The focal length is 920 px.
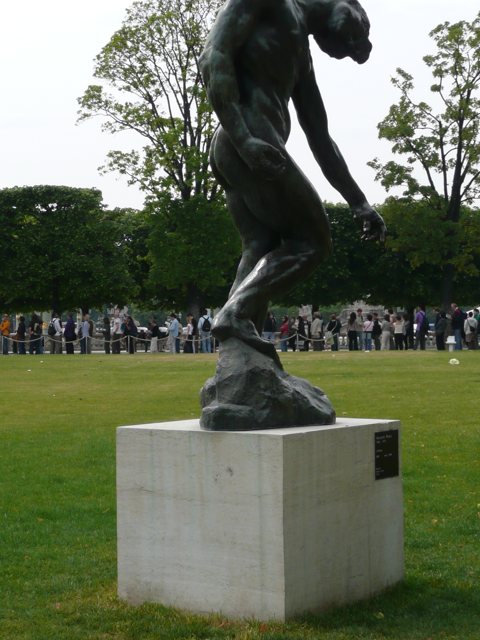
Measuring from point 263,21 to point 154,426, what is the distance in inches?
88.2

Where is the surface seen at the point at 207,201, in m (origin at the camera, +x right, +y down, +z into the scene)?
(-1.52, -5.53, 43.00)

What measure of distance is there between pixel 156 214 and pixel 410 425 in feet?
109

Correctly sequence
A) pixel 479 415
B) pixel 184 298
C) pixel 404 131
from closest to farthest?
pixel 479 415
pixel 404 131
pixel 184 298

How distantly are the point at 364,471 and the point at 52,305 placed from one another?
42.2 meters

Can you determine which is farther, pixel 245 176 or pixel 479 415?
pixel 479 415

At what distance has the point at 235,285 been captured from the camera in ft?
17.0

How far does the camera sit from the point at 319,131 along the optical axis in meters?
5.47

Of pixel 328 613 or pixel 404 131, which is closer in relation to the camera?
pixel 328 613

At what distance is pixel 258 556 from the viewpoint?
14.5 ft

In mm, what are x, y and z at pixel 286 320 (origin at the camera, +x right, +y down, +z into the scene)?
(1971, 6, 38817)

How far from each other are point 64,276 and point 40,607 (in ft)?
133

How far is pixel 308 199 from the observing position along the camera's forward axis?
5.02m

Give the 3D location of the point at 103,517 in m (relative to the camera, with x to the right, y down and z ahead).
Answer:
(-1.04, 1.51, 7.12)

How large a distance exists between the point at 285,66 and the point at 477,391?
36.4 feet

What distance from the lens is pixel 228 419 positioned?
468 cm

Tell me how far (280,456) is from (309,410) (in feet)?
2.23

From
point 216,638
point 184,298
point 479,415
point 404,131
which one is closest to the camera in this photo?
point 216,638

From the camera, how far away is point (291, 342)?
42.3 metres

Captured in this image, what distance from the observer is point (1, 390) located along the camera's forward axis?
18.1 metres

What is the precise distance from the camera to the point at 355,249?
2051 inches

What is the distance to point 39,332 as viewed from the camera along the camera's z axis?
3855 cm

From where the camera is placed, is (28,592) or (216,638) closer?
(216,638)
